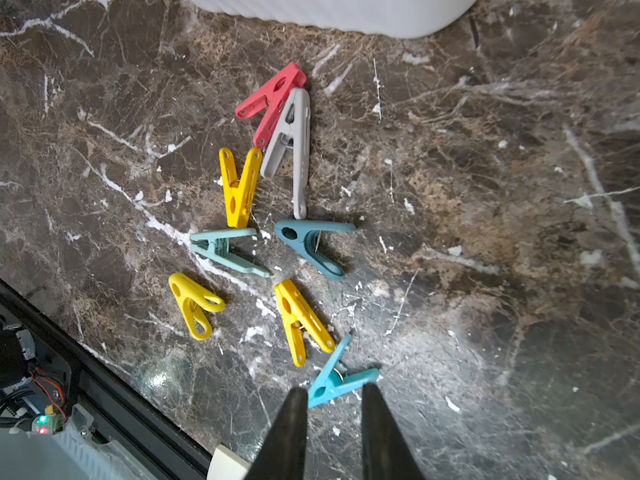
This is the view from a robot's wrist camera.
Q: Please provide the x, y, z coordinates, in cm, of the yellow peg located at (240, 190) in a frame centered at the closed fingertips of the gripper and aligned with the camera (x right, y up, z backward).
A: (-6.8, 8.7, -10.4)
